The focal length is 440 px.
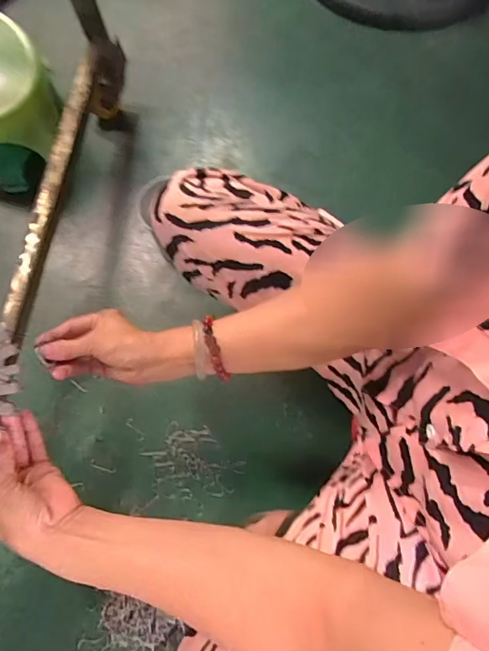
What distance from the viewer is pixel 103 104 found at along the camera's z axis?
0.850m

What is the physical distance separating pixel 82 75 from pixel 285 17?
494 millimetres

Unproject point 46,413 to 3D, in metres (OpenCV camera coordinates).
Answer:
(-0.332, 0.146, 0.726)

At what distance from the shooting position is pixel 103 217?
833 millimetres

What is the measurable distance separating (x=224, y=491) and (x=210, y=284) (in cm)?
34.9

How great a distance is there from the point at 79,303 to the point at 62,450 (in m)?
0.258

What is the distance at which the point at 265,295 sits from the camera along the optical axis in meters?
0.535

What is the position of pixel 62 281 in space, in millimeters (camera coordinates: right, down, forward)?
(-341, -83, 810)

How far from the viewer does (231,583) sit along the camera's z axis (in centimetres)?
32.4

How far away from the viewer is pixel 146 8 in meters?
0.956

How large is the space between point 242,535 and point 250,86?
0.940m

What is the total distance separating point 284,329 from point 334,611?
22.2 centimetres

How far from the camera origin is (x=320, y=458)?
28.26 inches

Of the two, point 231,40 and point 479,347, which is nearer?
point 479,347

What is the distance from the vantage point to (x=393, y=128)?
1.083 metres

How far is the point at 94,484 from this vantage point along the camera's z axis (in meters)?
0.715

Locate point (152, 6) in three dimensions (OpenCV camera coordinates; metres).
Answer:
(-0.208, -0.715, 0.956)

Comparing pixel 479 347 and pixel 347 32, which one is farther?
pixel 347 32

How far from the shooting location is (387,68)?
99.8cm

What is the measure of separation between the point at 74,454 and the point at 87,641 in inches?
10.68

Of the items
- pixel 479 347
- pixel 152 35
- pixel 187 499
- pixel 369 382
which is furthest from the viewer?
pixel 152 35

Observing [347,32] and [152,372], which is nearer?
[152,372]

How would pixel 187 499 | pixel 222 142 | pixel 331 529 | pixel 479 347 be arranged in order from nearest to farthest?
1. pixel 479 347
2. pixel 331 529
3. pixel 187 499
4. pixel 222 142
